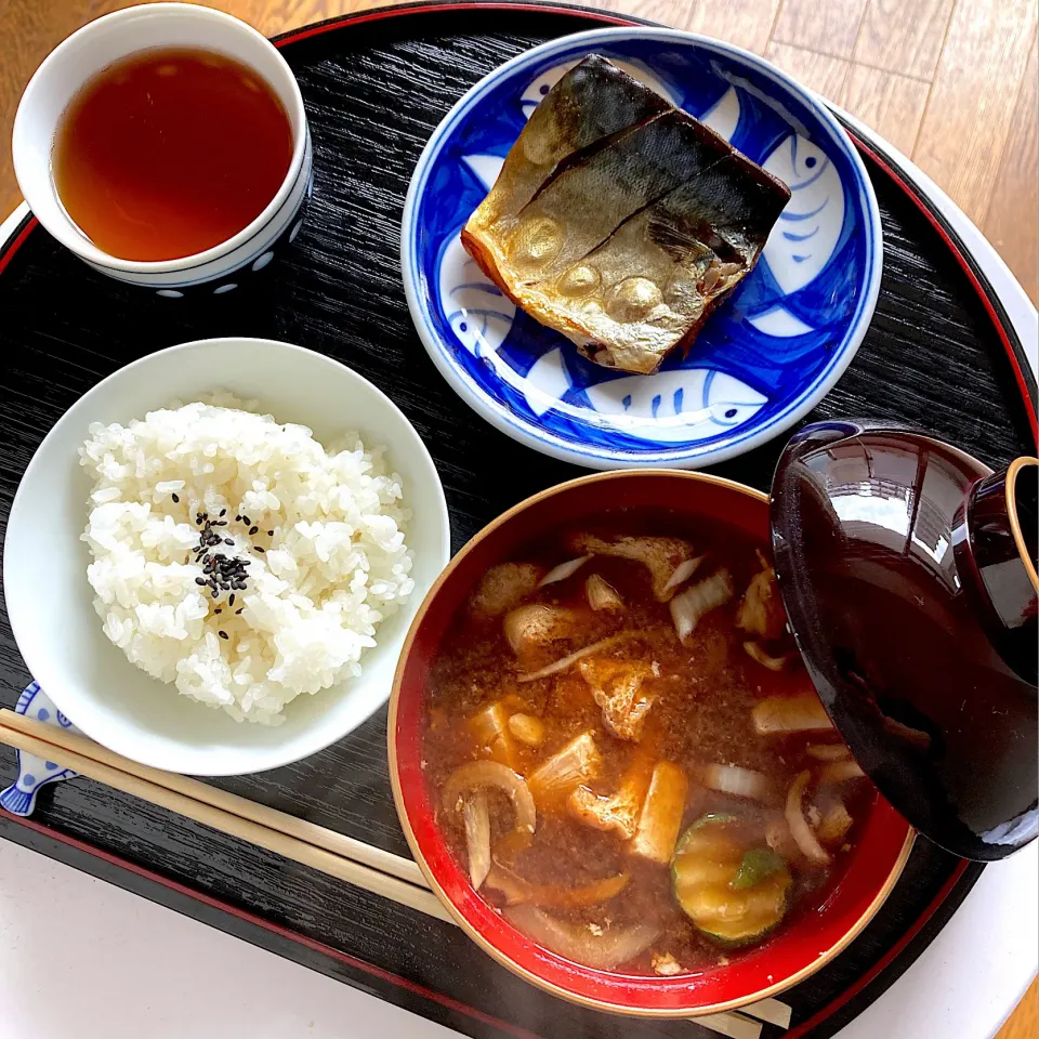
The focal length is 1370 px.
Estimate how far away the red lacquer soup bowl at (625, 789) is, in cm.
36.2
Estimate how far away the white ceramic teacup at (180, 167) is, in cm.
39.0
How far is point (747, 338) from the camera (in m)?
0.411
